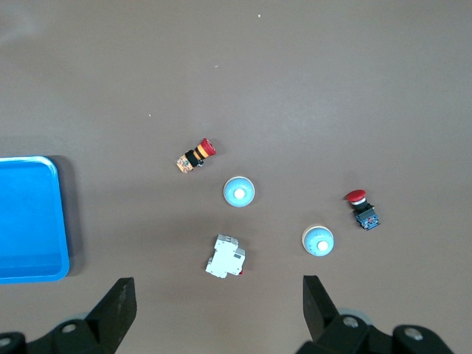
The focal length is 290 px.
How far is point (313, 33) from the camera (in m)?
0.555
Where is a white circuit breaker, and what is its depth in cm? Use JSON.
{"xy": [228, 258], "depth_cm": 57.6}
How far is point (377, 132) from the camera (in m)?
0.577
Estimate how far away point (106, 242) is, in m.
0.615
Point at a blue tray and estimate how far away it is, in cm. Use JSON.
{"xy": [33, 243], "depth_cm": 61.5}
